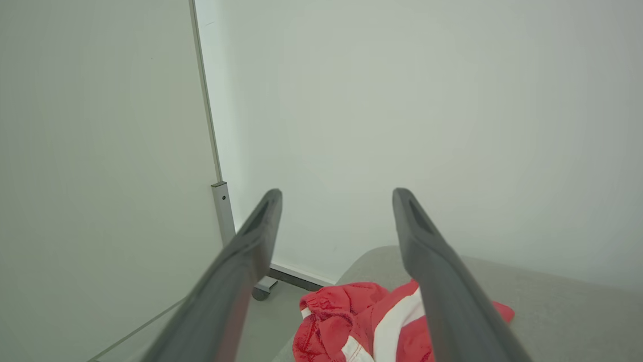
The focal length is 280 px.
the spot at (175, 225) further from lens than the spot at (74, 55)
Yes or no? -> yes
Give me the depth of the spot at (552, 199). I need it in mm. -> ~493 mm
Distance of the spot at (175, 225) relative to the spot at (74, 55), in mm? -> ~439 mm
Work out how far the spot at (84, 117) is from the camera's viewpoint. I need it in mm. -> ~579 mm
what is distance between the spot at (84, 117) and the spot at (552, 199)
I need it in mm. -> ~953 mm
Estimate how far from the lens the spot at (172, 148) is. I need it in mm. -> ~738 mm
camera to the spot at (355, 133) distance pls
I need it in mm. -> ~674 mm
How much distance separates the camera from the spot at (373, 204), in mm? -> ~690 mm
